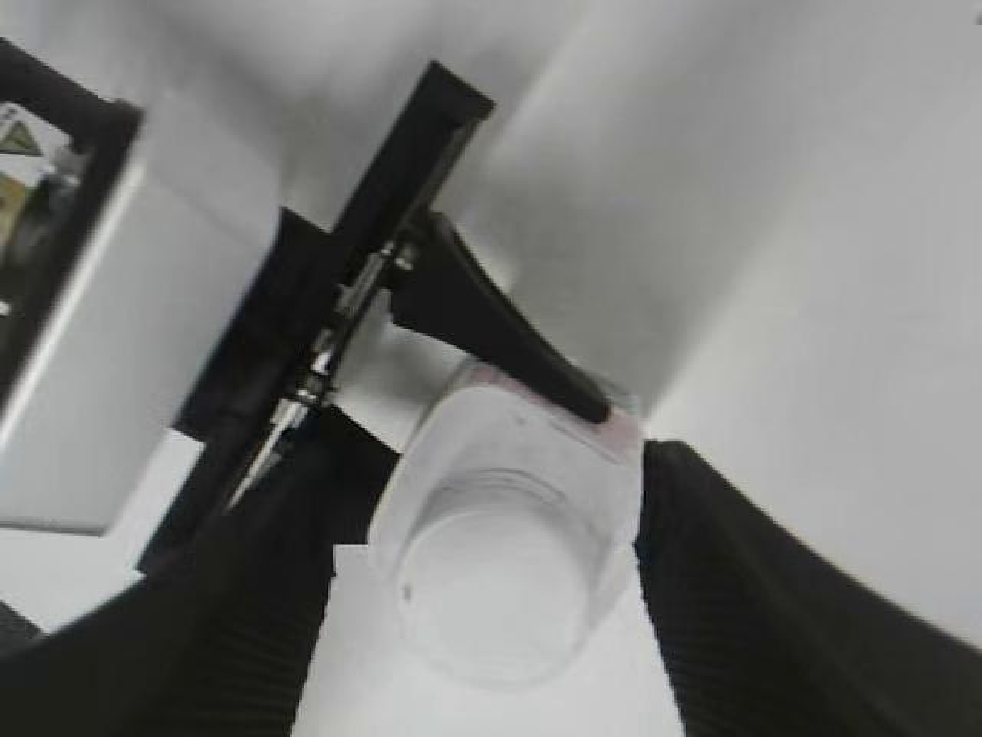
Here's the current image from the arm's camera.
Prompt: Give the end-effector-frame move to the cap at [500, 590], all three parts. Answer in a sentence.
Response: For the jaws to reach the cap at [500, 590], they need to travel 0.1 in right, 1.1 in down and 0.4 in forward.

